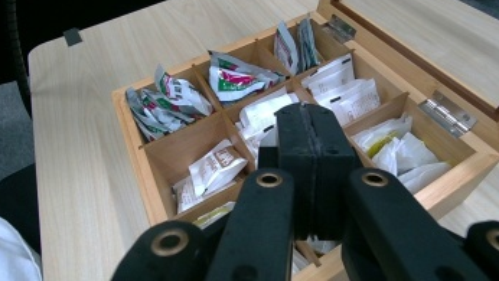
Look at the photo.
Q: Compute the depth of the box in camera coordinates. I need it in millimeters.
A: 230 mm
Q: Please determine how far apart the hinge at [442, 110] and the box at [473, 121] are. I need it in millimeters.
A: 24 mm
Q: Not the length, the width: how wide is the hinge at [442, 110]? I need it in millimeters.
A: 19 mm
